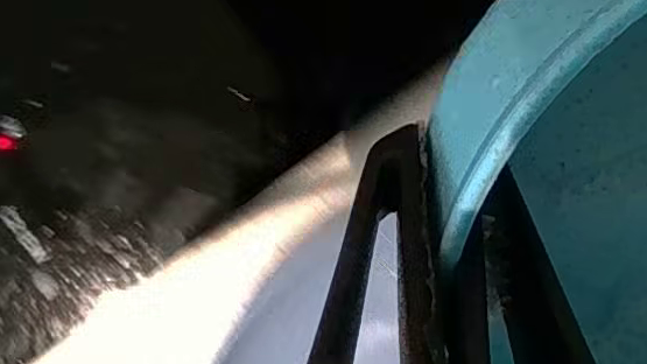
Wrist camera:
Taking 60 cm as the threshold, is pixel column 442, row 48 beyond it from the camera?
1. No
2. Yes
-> 1. No
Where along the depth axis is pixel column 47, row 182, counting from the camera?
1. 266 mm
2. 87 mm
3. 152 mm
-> 1. 266 mm
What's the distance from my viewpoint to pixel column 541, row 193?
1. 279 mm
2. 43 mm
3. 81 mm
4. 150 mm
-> 4. 150 mm
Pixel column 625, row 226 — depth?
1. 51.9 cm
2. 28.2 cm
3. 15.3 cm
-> 3. 15.3 cm
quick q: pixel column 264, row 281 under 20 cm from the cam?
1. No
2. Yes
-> 1. No
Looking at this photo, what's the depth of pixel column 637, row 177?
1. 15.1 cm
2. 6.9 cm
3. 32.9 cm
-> 1. 15.1 cm
